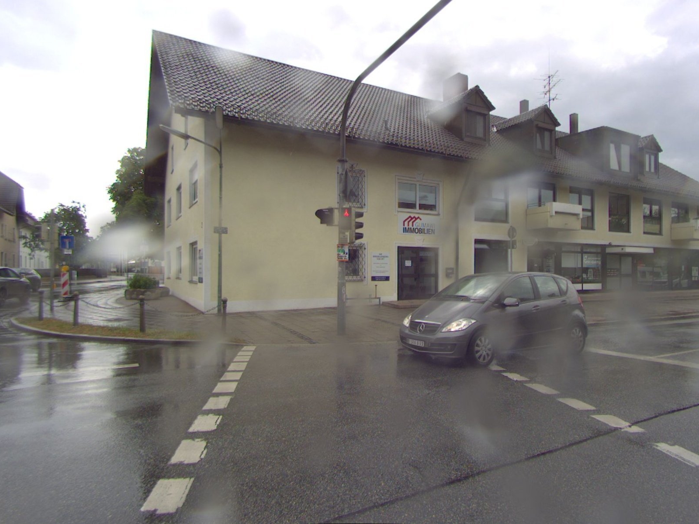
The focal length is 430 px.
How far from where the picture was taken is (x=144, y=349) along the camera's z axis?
78.9 ft

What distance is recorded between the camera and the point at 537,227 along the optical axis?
2158 cm

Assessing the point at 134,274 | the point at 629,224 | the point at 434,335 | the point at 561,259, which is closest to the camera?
the point at 434,335

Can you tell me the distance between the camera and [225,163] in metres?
14.3

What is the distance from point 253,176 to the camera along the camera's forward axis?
14710 millimetres

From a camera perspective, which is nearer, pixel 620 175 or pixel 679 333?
pixel 679 333

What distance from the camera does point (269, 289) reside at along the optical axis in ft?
49.1

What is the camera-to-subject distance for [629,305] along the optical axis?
1711cm

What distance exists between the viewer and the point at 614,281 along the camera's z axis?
24.5 meters

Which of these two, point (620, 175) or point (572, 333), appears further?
point (620, 175)

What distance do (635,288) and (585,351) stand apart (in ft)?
63.7

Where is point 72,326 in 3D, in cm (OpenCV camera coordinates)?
(-696, 156, 1093)

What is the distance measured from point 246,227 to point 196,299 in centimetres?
290

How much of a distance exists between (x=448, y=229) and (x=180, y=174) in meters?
11.7

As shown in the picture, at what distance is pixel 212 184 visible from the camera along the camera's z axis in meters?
14.1

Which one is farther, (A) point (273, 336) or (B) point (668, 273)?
(B) point (668, 273)

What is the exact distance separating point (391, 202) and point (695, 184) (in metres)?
26.3

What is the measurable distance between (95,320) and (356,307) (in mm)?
8378

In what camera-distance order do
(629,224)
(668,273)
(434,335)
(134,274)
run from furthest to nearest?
(668,273) → (629,224) → (134,274) → (434,335)

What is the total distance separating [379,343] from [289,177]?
7.01 meters

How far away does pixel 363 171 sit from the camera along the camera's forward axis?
16734 millimetres

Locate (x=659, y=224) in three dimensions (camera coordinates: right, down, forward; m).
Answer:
(19.74, -2.30, 27.02)

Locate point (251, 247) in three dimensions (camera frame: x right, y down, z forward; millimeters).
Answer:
(-3331, -484, 14676)
